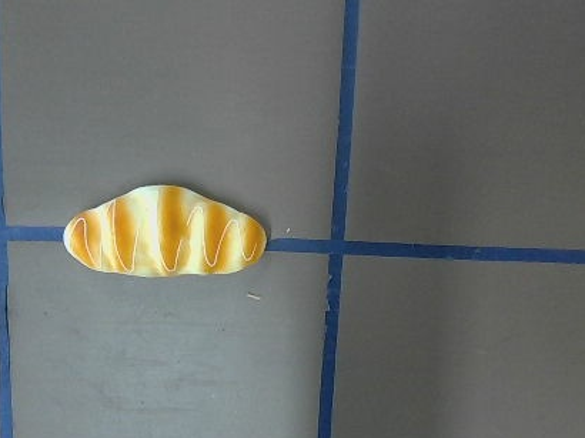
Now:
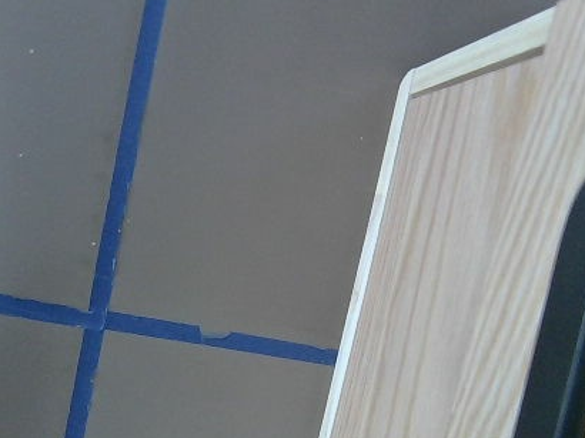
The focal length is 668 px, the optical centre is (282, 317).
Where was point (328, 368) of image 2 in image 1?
out of view
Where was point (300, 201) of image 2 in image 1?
out of view
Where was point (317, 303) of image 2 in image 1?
out of view
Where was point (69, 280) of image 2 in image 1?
out of view
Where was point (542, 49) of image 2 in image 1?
out of view
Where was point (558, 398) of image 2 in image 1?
out of view
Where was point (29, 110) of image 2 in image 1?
out of view
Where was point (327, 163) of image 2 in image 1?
out of view
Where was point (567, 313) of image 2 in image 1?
out of view
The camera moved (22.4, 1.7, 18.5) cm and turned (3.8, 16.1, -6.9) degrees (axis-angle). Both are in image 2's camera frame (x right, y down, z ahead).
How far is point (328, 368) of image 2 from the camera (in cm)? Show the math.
In image 1: out of view, so can't triangulate
Estimated depth ≈ 36.7 cm
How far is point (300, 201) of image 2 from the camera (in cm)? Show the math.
In image 1: out of view, so can't triangulate
Estimated depth ≈ 34.6 cm
